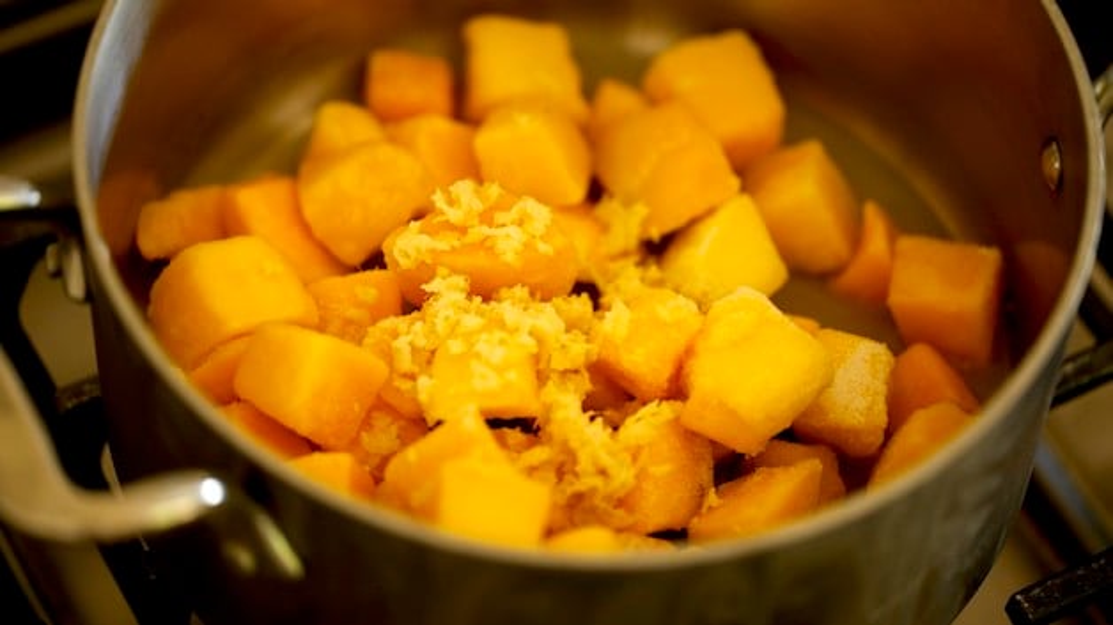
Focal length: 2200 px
**How far is the diced squash cube at (x=224, y=296) from where the picture was taken?**
The depth is 40.0 cm.

